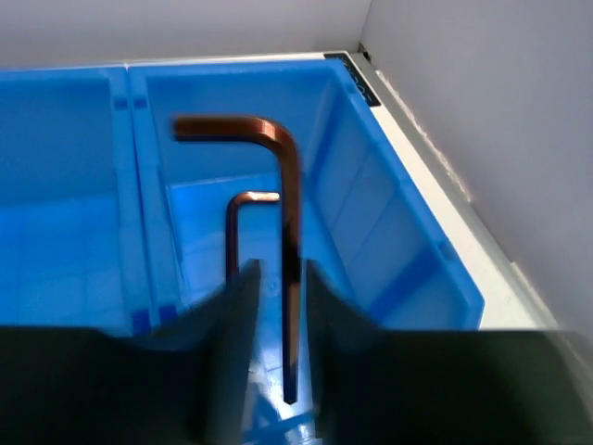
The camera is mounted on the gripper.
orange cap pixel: not in view
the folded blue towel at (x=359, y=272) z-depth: not found
